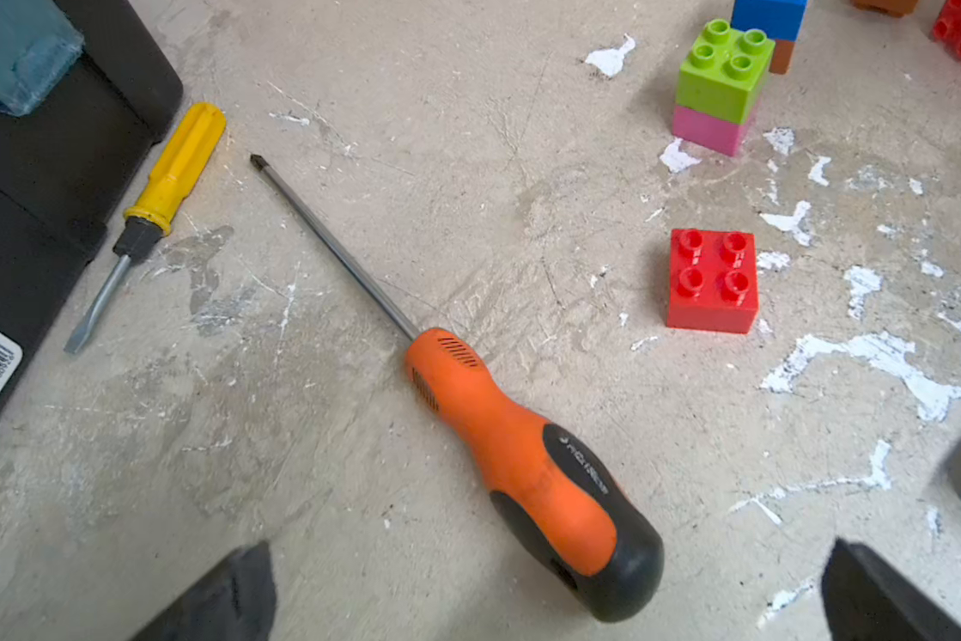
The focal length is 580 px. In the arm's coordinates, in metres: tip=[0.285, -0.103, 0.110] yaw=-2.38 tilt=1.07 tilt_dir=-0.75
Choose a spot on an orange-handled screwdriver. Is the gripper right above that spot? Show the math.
Orange-handled screwdriver: pixel (563, 507)
Where the gripper would land: (588, 619)
Error right in the picture: about -0.006 m
Error up in the picture: about 0.025 m
Picture right, in the arm's axes = (cos(yaw), sin(yaw)) = (cos(-2.38), sin(-2.38)) = (-0.724, -0.690)
Picture up, in the arm's axes = (-sin(yaw), cos(yaw)) = (0.690, -0.724)
Move = error right * picture right + error up * picture up = -0.006 * (-0.724, -0.690) + 0.025 * (0.690, -0.724) = (0.022, -0.014) m
New position = tip + move = (0.285, -0.103) + (0.022, -0.014) = (0.307, -0.117) m
Length of the move = sqrt(0.022^2 + (-0.014)^2) = 0.026 m
Lined up (within 0.02 m)? 0.026 >= 0.02, so no
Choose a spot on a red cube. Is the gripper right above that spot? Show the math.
Red cube: pixel (712, 259)
Where the gripper would land: (588, 619)
Error right in the picture: about 0.050 m
Error up in the picture: about 0.109 m
Picture right, in the arm's axes = (cos(yaw), sin(yaw)) = (cos(-2.38), sin(-2.38)) = (-0.724, -0.690)
Picture up, in the arm's axes = (-sin(yaw), cos(yaw)) = (0.690, -0.724)
Move = error right * picture right + error up * picture up = 0.050 * (-0.724, -0.690) + 0.109 * (0.690, -0.724) = (0.039, -0.113) m
New position = tip + move = (0.285, -0.103) + (0.039, -0.113) = (0.324, -0.216) m
Length of the move = sqrt(0.039^2 + (-0.113)^2) = 0.120 m
Lined up (within 0.02 m)? 0.120 >= 0.02, so no
